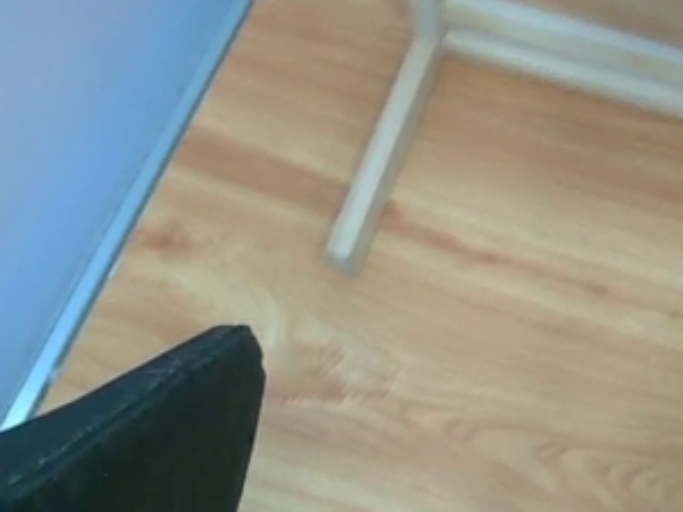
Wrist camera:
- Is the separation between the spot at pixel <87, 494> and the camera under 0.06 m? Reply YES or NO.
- NO
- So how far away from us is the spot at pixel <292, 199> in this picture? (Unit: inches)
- 19.6 in
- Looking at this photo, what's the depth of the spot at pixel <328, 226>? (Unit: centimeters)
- 49.0 cm
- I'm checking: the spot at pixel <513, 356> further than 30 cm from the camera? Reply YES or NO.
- YES
